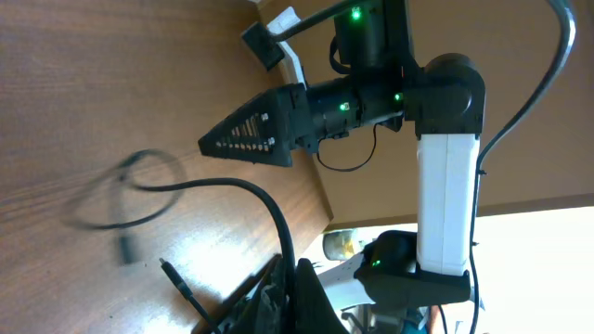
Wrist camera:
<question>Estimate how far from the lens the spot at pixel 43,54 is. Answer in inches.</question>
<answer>18.3 inches</answer>
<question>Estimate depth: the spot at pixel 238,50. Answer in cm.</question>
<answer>87.3 centimeters</answer>
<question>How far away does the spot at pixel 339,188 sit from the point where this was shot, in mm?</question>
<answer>1069 millimeters</answer>
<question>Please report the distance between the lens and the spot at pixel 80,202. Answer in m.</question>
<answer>0.459 meters</answer>
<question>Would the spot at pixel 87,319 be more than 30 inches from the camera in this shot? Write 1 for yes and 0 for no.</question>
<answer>0</answer>
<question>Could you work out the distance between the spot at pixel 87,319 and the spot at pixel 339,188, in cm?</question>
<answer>79.4 centimeters</answer>
